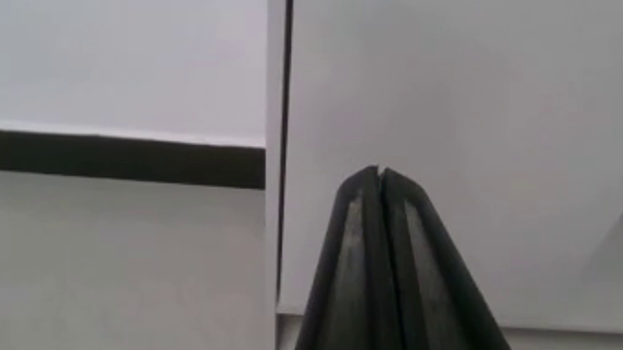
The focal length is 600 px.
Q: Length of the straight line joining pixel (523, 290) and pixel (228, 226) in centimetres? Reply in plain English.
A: Estimated: 29.3 centimetres.
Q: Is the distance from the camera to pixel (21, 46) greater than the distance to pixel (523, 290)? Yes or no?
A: yes
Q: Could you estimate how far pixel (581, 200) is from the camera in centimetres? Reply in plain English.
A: 32.0 centimetres or so.
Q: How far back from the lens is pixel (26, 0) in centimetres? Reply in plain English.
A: Depth: 48.5 centimetres.
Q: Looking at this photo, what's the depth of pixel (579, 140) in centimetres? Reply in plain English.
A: Somewhere near 28.9 centimetres.
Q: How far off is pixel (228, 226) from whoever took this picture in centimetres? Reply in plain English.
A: That's 57.6 centimetres.
